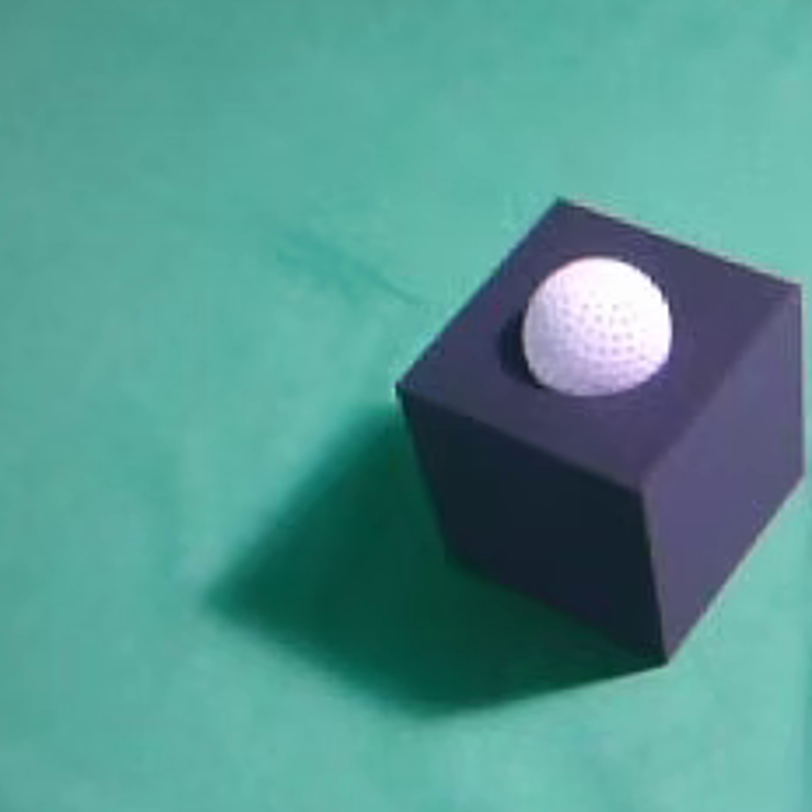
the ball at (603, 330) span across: 4 centimetres
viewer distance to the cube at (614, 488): 44 centimetres
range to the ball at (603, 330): 45 centimetres
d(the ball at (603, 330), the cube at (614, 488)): 4 centimetres
